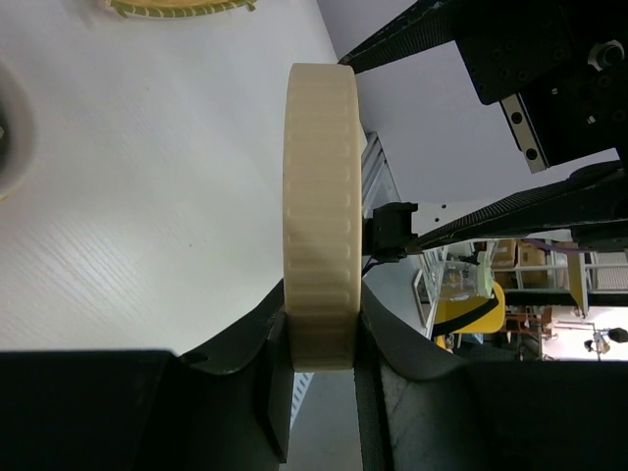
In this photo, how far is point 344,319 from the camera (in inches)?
4.15

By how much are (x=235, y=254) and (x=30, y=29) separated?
0.27 metres

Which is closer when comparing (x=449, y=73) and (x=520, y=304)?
(x=449, y=73)

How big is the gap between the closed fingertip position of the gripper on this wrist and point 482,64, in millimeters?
137

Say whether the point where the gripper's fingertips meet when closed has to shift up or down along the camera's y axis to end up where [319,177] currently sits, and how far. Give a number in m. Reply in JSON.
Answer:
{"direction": "up", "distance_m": 0.034}

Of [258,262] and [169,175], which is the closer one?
[169,175]

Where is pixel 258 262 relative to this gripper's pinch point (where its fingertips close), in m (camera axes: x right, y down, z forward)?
(-0.077, 0.014, 0.335)

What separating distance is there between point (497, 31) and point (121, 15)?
0.958 ft

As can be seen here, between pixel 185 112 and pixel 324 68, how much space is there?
1.065 feet

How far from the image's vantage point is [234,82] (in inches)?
18.29

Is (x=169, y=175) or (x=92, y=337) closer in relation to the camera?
(x=92, y=337)

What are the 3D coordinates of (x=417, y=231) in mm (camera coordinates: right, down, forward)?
(140, -7, 546)

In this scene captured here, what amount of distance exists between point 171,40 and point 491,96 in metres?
0.33

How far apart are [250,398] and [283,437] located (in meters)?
0.05

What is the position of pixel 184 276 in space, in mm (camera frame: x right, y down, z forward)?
(-135, 40, 385)

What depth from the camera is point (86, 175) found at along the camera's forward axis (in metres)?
0.31

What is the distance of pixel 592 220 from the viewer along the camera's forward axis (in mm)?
145

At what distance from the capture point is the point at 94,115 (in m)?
0.32

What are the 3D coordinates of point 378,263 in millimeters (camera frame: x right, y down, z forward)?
(94, 43, 610)

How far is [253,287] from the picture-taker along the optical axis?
47.3 cm

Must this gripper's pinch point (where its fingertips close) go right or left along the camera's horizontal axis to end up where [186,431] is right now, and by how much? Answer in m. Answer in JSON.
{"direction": "left", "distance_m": 0.017}

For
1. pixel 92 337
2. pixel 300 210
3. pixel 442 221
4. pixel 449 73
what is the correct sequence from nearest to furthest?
1. pixel 300 210
2. pixel 92 337
3. pixel 442 221
4. pixel 449 73

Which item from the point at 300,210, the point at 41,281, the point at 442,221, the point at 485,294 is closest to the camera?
the point at 300,210

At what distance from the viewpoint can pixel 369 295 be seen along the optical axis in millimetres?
120

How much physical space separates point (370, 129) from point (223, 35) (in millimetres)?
456

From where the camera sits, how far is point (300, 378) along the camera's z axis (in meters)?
0.54

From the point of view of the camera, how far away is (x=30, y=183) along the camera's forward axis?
10.75 inches
